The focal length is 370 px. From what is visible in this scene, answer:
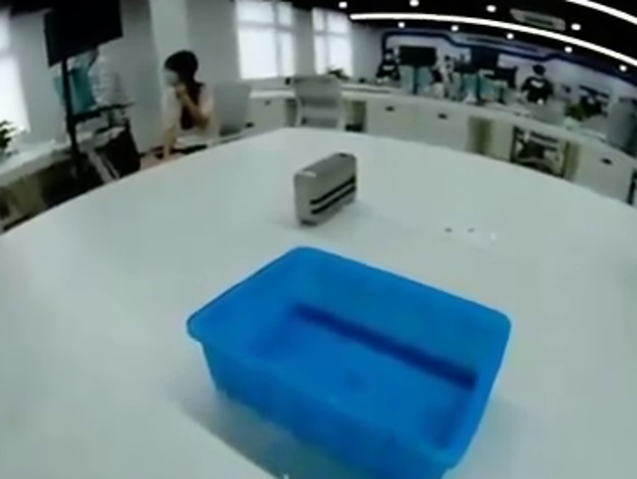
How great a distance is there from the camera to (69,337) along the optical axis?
0.27m

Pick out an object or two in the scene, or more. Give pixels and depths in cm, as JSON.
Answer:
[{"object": "container", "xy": [352, 356], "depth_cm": 24.9}]

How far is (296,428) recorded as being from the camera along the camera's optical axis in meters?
0.19

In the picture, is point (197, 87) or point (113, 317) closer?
point (113, 317)

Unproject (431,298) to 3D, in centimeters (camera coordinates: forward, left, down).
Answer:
(23.6, -7.5, 3.7)

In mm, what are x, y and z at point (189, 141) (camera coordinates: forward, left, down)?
(2158, 774, -628)

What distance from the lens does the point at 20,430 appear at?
0.561 ft

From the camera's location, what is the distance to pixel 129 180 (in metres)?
0.73

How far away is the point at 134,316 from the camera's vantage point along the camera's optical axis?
294mm

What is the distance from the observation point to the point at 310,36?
236.90 inches

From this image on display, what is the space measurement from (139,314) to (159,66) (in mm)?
4500

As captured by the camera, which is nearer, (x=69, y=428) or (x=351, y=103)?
(x=69, y=428)

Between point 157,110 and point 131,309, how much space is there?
5024 millimetres

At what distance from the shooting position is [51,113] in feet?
11.27

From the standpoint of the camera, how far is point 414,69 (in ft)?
16.89

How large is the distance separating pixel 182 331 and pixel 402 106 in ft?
8.62

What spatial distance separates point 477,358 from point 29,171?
87.62 inches
